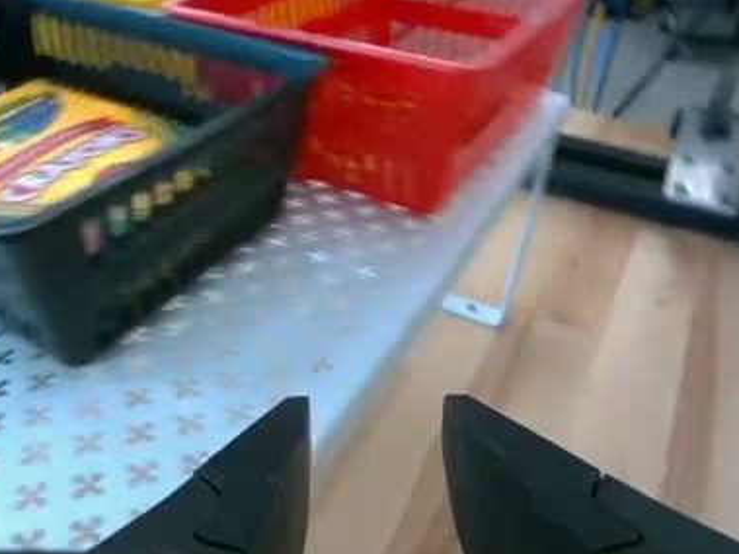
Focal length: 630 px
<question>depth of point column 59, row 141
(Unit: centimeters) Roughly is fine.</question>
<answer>19cm</answer>
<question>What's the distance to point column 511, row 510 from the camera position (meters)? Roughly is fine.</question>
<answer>0.08m</answer>
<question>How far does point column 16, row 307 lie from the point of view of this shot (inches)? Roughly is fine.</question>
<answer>5in</answer>
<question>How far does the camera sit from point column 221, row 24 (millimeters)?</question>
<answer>195mm</answer>
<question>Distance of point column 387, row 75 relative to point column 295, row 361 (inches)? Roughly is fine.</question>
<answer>3in</answer>
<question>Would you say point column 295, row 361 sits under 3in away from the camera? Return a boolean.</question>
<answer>False</answer>
